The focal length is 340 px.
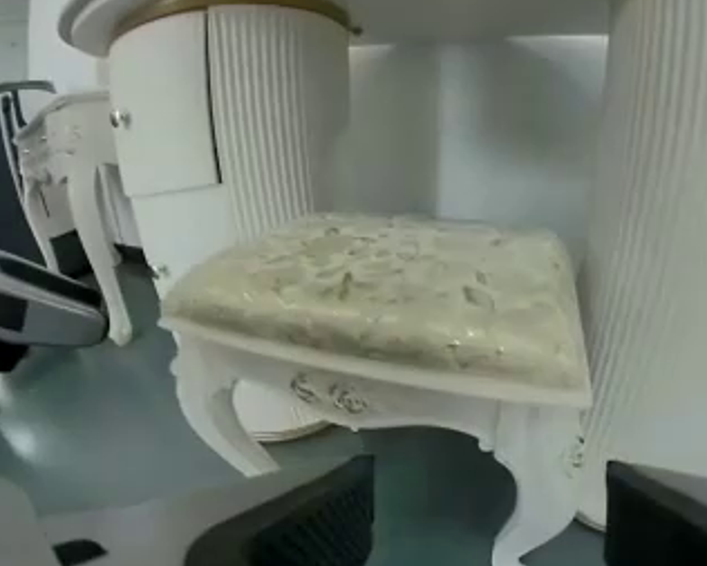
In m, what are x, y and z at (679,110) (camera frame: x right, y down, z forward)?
(0.242, -0.148, 0.168)

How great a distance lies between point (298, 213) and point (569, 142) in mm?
524

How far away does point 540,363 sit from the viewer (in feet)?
0.513

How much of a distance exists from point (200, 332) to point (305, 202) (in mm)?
280

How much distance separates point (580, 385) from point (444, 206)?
0.651 meters

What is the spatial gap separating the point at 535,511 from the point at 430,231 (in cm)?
26.0

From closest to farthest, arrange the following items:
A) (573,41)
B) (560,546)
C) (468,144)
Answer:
(560,546), (573,41), (468,144)

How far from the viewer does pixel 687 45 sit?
0.471ft

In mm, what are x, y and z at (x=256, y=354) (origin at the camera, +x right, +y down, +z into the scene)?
(-75, 53, 265)

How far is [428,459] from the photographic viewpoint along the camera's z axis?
51.9 cm

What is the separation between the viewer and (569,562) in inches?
12.04

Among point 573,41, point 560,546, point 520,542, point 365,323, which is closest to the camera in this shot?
point 365,323

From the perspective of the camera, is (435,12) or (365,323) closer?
(365,323)

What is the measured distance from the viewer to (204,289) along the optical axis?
282mm

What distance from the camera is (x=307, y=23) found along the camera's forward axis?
40.9 cm

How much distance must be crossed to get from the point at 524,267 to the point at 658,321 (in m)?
0.159

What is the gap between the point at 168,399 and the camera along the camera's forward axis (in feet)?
2.676

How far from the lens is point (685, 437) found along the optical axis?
9.36 inches

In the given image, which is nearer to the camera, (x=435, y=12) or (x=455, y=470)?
(x=435, y=12)

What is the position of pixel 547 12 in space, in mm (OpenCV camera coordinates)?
(217, -363, 324)

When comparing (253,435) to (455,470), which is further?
(253,435)

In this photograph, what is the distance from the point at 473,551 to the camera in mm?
372

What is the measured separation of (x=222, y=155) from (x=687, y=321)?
554 millimetres
